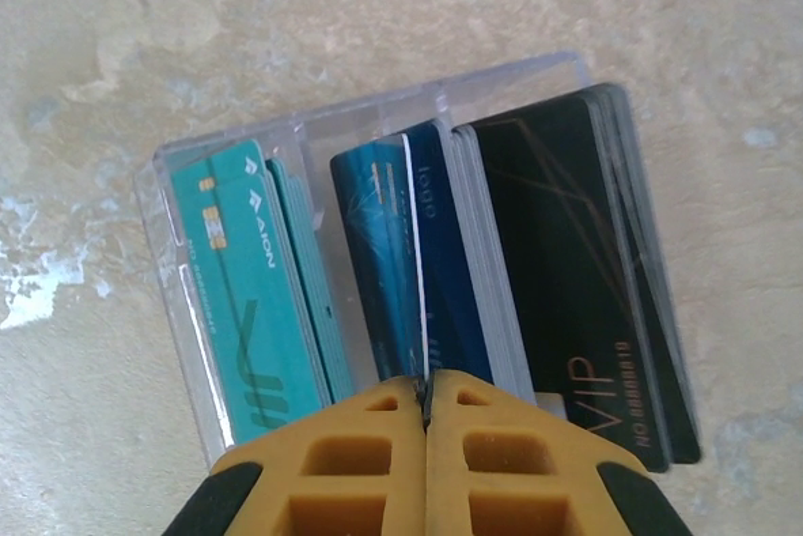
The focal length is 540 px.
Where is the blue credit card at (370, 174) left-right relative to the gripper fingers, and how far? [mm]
14 left
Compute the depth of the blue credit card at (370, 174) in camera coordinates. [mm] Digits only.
122
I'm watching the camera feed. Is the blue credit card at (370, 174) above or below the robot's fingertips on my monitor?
above
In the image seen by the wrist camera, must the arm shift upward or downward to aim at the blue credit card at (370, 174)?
up
